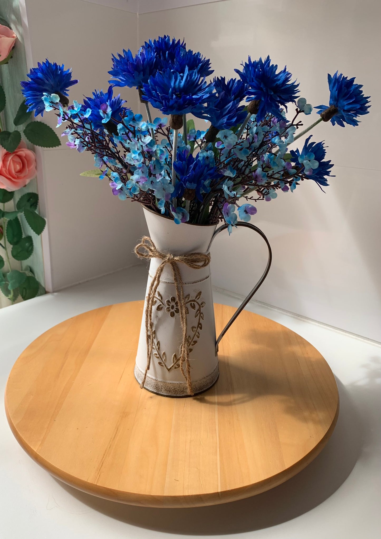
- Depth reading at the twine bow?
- 77.7 centimeters.
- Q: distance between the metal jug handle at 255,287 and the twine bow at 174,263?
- 11.0 centimeters.
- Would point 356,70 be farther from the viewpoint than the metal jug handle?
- Yes.
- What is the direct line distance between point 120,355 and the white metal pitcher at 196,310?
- 16.4 centimeters.
